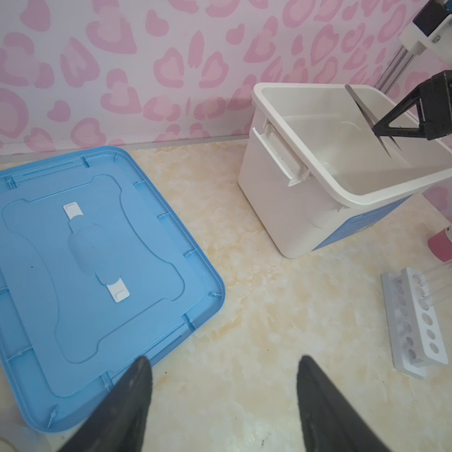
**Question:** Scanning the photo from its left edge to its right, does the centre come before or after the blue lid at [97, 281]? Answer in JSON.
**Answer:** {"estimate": "after"}

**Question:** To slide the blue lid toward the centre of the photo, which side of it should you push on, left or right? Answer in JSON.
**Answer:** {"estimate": "left"}

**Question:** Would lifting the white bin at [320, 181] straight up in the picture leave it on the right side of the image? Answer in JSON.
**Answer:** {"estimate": "yes"}

